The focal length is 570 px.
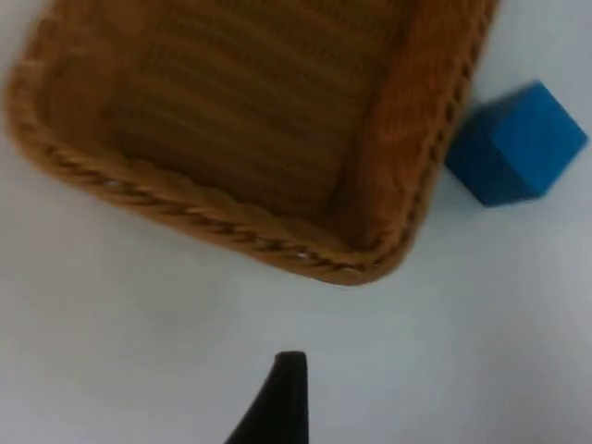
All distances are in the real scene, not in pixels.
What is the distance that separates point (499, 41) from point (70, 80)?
0.850 ft

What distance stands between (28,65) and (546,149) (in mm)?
256

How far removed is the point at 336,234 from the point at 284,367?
0.187 meters

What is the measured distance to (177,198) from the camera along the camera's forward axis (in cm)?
23.8

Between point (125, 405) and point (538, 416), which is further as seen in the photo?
point (538, 416)

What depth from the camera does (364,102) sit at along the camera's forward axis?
1.056 feet

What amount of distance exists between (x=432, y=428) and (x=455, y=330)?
5.8 cm

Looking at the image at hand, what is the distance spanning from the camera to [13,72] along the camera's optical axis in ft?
0.747

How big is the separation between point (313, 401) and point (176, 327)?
85 millimetres

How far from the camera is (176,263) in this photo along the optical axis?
298 mm

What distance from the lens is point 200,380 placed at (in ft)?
0.970

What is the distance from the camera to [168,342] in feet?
0.961

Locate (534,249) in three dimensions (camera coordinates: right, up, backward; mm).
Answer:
(146, -11, -357)

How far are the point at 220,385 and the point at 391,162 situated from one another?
0.145m

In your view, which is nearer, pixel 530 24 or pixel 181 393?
pixel 181 393

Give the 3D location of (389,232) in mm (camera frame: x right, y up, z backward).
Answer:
(41, 0, -258)

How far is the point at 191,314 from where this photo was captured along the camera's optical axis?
0.975ft

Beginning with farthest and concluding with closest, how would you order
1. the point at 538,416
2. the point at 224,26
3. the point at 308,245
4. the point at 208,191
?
the point at 538,416
the point at 224,26
the point at 208,191
the point at 308,245

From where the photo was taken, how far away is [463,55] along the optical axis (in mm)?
278

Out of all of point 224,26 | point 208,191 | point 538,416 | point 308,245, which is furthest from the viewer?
point 538,416

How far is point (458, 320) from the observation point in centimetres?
33.9

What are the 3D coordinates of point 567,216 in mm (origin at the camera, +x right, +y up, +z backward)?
(171, 10, -366)

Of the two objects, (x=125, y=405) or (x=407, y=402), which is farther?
(x=407, y=402)
